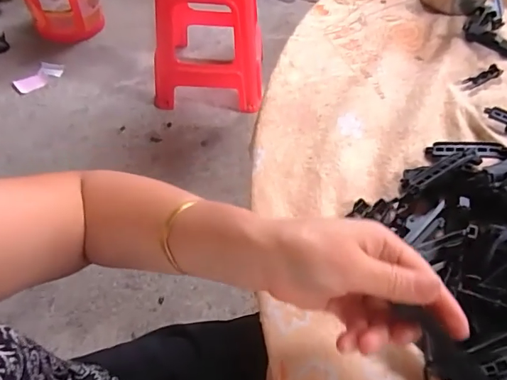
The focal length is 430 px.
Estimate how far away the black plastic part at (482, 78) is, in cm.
48.9
